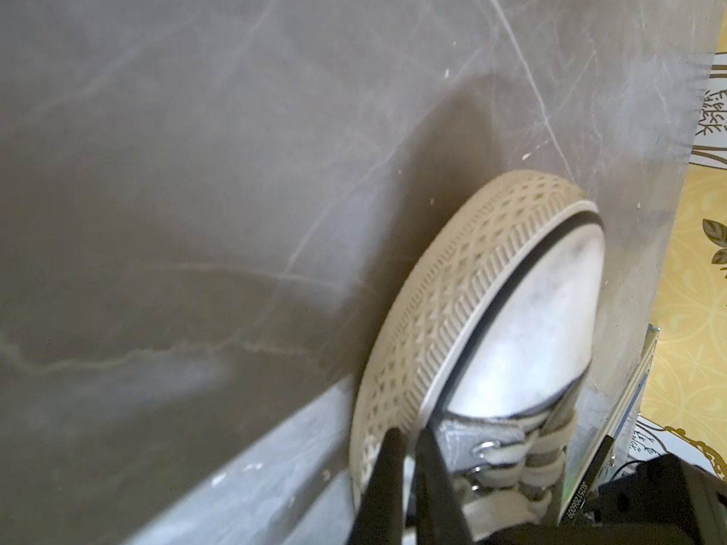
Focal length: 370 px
Question: What horizontal-and-vertical displacement aligns the gripper with the shoe? Reply in plain English.
Answer: Just 0.019 m to the right and 0.026 m up.

Question: What forward distance along the approach axis separates the fingertips from the shoe? Reply in plain English.
Answer: 0.008 m in the pointing direction.

